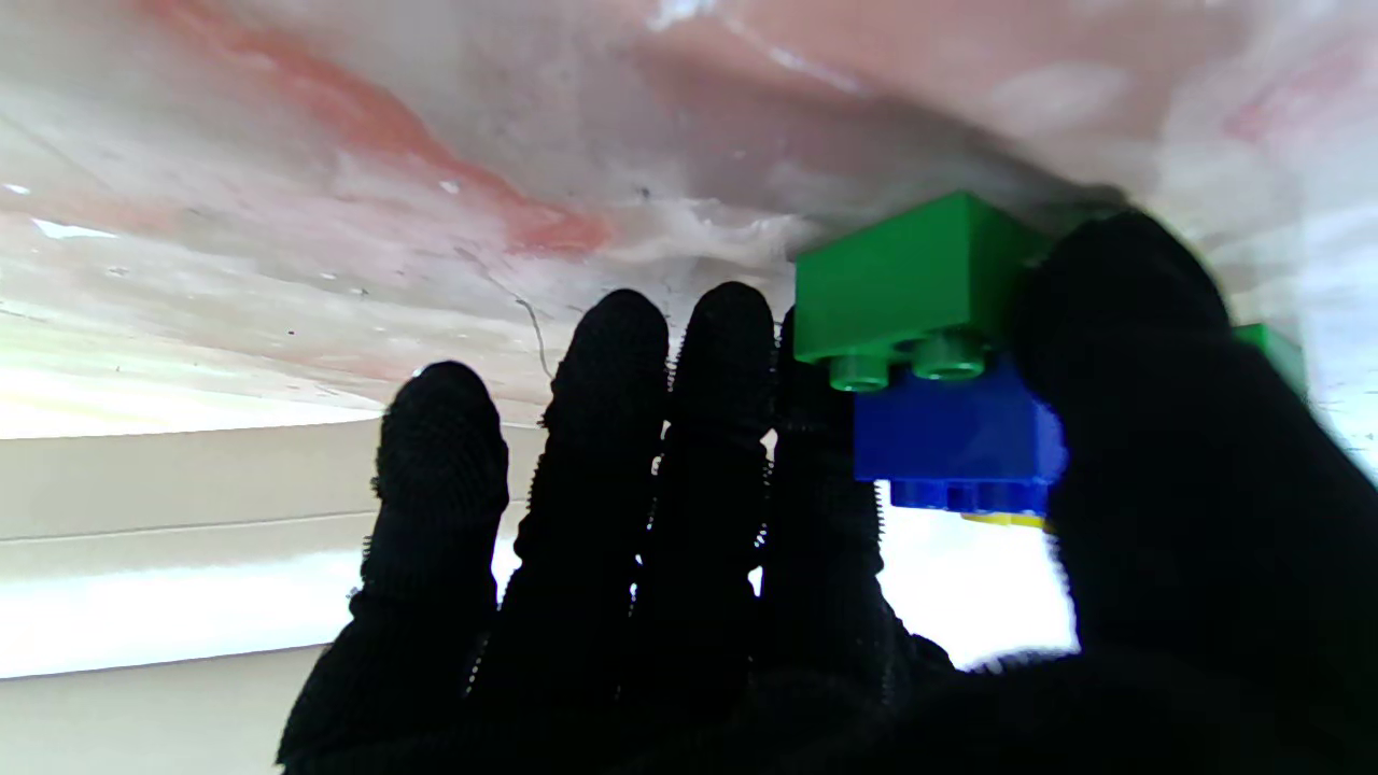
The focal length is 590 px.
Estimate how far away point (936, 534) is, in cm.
57.1
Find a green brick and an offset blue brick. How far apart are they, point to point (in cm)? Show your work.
Green brick: pixel (901, 289), depth ≈ 8.4 cm
Offset blue brick: pixel (959, 439), depth ≈ 8.9 cm
Difference across the image ≈ 2.5 cm
Depth difference = 8.9 - 8.4 = 0.5 cm
Straight-line distance = √(difference across the image² + depth difference²) = √(2.5² + 0.5²) = 2.5 cm
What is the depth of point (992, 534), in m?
0.592
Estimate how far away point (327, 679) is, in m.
0.091
